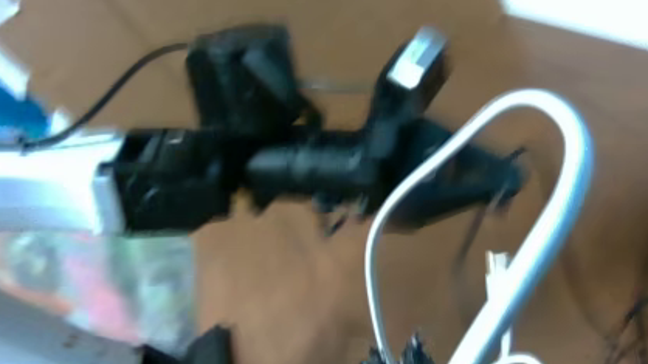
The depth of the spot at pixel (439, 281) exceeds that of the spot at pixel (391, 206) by twenty-six centimetres.
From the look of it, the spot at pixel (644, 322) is forty-one centimetres from the camera.
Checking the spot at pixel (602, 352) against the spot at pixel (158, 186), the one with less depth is the spot at pixel (158, 186).
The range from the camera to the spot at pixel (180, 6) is ninety centimetres.
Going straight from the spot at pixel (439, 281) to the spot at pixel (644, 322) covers twenty-three centimetres.
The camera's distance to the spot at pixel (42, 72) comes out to ninety centimetres.
